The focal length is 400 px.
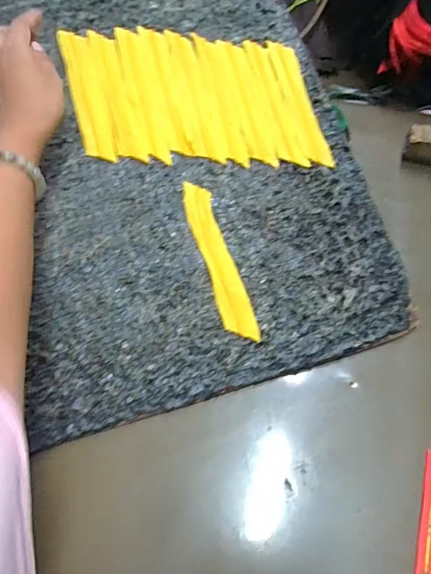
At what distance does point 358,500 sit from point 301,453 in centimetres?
5.6

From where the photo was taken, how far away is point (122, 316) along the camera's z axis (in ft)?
1.27

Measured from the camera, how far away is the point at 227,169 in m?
0.44

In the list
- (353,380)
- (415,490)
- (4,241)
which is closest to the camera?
(4,241)

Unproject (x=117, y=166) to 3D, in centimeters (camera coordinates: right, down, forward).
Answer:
(-10.5, -12.8, 42.9)

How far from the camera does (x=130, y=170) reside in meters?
0.43

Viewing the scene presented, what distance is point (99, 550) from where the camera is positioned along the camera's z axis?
0.32 m

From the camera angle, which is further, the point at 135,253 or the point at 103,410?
the point at 135,253

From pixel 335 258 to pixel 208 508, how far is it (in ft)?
0.89

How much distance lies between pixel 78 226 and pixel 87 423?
19.1 centimetres

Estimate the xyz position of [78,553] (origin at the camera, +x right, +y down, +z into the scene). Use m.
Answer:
(-0.108, 0.211, 0.318)

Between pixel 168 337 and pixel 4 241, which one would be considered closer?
pixel 4 241

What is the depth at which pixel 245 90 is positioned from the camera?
18.61 inches

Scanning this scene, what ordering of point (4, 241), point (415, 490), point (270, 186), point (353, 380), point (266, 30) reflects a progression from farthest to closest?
1. point (266, 30)
2. point (270, 186)
3. point (353, 380)
4. point (415, 490)
5. point (4, 241)

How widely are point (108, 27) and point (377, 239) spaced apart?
403 millimetres

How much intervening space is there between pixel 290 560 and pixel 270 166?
1.230 ft

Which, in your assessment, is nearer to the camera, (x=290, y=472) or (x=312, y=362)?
(x=290, y=472)

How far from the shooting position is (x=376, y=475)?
0.35 m

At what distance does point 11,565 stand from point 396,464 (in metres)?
0.30

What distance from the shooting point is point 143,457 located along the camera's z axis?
1.176 ft

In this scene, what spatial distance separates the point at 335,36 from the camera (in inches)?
28.60

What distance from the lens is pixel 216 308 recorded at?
397mm

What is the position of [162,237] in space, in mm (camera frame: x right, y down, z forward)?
(-55, -51, 413)
